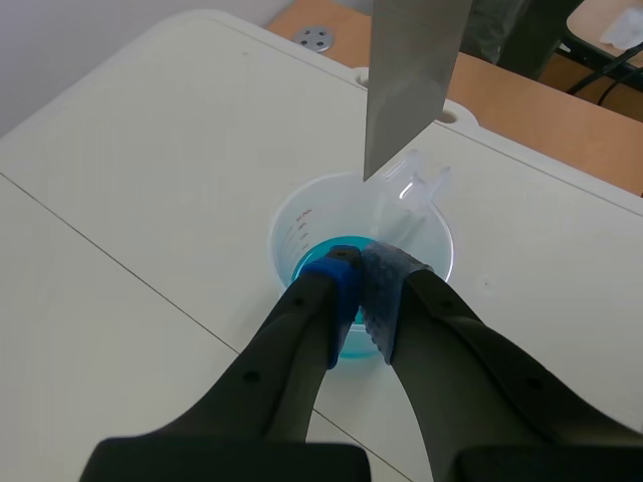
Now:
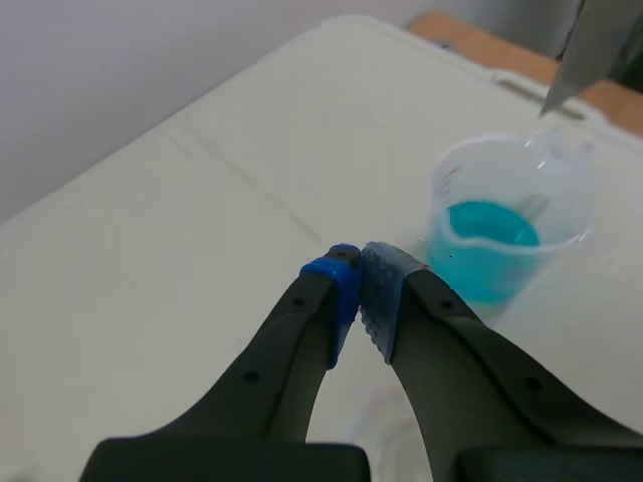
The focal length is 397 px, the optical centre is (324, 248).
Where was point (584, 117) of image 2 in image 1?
[455, 119]
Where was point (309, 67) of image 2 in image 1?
[152, 80]
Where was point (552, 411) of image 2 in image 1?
on the gripper
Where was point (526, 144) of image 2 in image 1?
[379, 177]
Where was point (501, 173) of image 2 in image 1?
[359, 209]
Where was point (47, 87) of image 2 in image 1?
out of view
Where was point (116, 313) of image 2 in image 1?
out of view
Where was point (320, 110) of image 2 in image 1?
[167, 134]
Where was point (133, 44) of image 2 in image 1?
out of view
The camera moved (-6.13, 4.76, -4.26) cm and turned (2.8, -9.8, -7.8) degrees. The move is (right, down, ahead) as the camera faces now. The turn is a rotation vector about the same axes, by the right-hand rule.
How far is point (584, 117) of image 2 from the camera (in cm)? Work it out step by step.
Same point in image 1: (455, 119)
Lens distortion: small
Corrected for the turn = (455, 119) rotated by (-2.8, 9.8, 7.8) degrees = (550, 156)
Parallax in y = 156 − 117 = 39 px
Pixels from centre = 156 − 248 = -92 px
Depth = (focal length × move down − pixels from centre × move ahead) ÷ parallax = (397 × 4.76 − (-92) × (-4.26)) ÷ 39 = (1889.72 − 391.92) ÷ 39 = 1497.8 ÷ 39 = 38.4 cm
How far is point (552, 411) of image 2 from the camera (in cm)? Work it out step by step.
Same point in image 1: it moves with the camera, so can't triangulate
Estimated depth ≈ 5.3 cm
